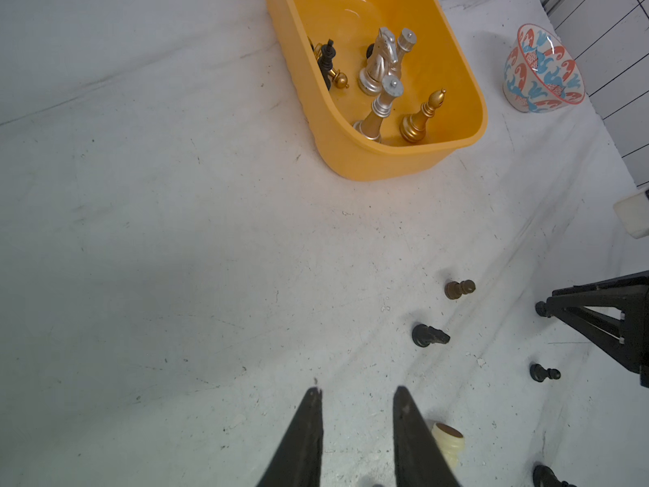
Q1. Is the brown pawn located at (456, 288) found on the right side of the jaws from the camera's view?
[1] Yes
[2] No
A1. [1]

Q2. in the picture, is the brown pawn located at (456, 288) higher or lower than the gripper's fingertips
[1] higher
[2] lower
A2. [1]

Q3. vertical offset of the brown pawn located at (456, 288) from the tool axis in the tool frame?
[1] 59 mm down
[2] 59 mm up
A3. [1]

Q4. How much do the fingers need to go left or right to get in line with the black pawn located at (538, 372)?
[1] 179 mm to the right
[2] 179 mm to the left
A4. [1]

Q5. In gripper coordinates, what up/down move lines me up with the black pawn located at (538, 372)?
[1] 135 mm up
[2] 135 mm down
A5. [2]

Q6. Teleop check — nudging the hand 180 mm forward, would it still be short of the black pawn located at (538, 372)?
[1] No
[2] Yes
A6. [1]

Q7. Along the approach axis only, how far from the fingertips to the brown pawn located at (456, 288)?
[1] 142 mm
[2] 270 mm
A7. [1]

